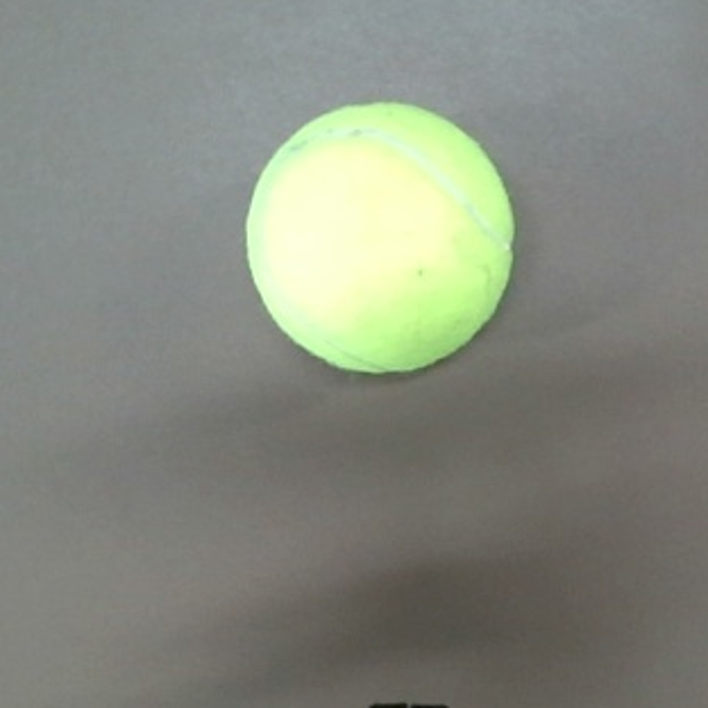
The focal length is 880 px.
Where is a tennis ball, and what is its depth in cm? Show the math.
Location: (380, 221)
Endpoints: (381, 103), (381, 371)
Span in the image = 371 - 103 = 268 px
Actual span ≈ 6.3 cm
Distance = focal length * actual span / span in the image = 880 * 6.3 / 268 = 20.7 cm
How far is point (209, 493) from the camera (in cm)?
26.4
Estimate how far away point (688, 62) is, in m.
0.242
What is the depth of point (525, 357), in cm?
25.9
